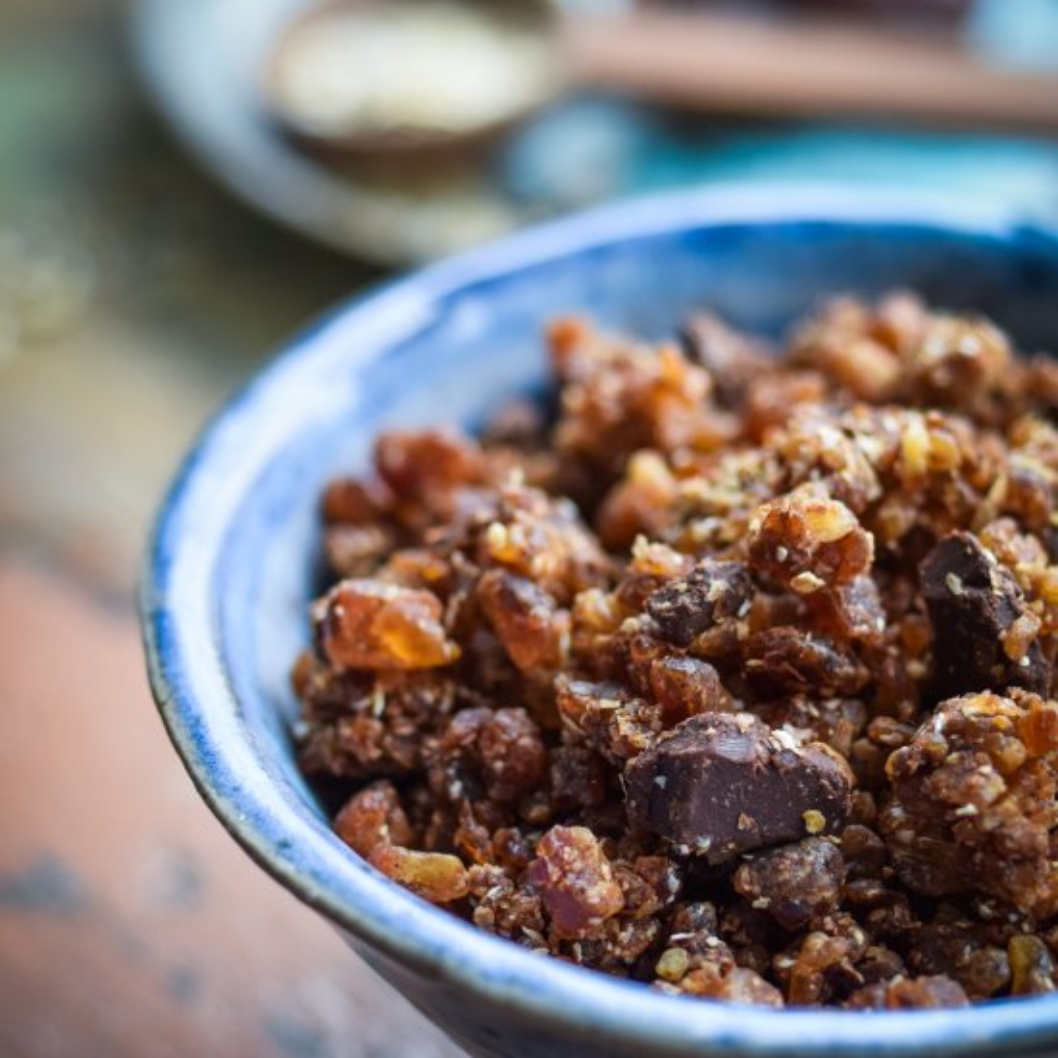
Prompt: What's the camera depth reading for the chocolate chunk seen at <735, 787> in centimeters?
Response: 19.8 centimeters

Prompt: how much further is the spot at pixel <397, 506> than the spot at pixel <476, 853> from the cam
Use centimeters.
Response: 4.2 centimeters

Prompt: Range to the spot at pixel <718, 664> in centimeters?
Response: 21.4 centimeters

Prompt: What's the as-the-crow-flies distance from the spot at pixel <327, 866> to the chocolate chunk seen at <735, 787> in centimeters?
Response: 3.5 centimeters

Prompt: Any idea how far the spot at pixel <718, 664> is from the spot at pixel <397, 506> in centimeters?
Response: 5.3 centimeters

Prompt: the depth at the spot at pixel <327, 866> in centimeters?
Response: 19.4 centimeters

